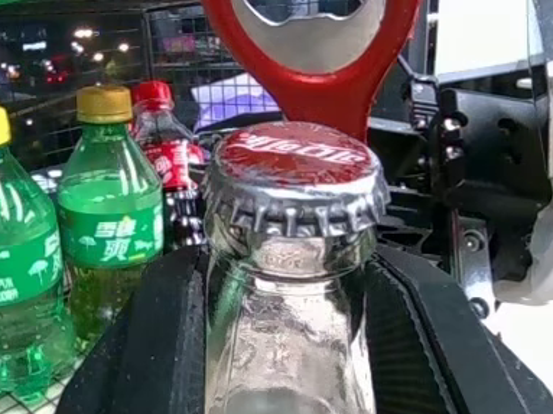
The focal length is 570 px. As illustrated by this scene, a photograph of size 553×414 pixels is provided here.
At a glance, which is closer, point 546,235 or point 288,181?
point 288,181

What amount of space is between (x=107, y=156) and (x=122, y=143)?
0.012 metres

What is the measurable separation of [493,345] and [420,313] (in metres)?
0.012

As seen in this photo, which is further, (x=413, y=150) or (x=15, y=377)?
(x=15, y=377)

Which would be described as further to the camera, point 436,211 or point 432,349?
point 436,211

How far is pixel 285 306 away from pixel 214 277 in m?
0.014

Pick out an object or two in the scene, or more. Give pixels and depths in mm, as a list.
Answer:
- red bottle opener [327, 101]: 123 mm
- red crown cap [296, 166]: 95 mm

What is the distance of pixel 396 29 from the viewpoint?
0.355 ft

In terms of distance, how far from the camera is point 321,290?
0.092 metres

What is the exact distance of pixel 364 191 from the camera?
0.089 metres

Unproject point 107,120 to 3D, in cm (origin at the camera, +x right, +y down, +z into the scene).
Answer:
(-9.5, -4.9, 31.7)

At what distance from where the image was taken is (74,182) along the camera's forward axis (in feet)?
1.056

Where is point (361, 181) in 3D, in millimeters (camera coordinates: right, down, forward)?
(13, -4, 90)

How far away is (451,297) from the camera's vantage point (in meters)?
0.087

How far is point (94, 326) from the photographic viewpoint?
0.344 m

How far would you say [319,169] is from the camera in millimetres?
94

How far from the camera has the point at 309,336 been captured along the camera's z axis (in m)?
0.096

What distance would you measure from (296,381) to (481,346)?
0.038 metres
